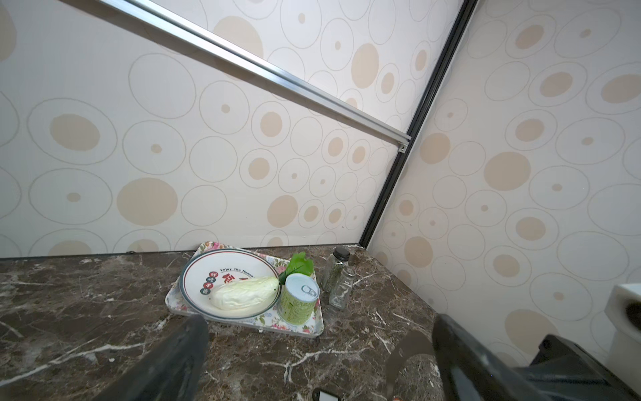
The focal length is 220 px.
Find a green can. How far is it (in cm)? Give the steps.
Pixel: (301, 290)
Endpoints: (282, 293), (314, 305)
Size in the image = √((314 − 282)² + (305 − 293)²) = 34 px
Real size ≈ 6.8 cm
Distance = focal length × real size / size in the image = 220 × 6.8 / 34 = 44.0 cm
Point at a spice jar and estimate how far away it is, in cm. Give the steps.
Pixel: (339, 297)
Endpoints: (335, 307), (351, 267)
Size in the image = √((351 − 335)² + (307 − 267)²) = 43 px
Real size ≈ 9.8 cm
Distance = focal length × real size / size in the image = 220 × 9.8 / 43 = 50.1 cm
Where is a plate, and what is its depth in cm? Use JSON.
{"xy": [223, 266], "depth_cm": 51.0}
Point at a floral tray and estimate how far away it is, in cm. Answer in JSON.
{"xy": [268, 320], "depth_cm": 43.7}
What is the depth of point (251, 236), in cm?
66.5
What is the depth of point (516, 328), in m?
0.60
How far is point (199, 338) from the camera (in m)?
0.09
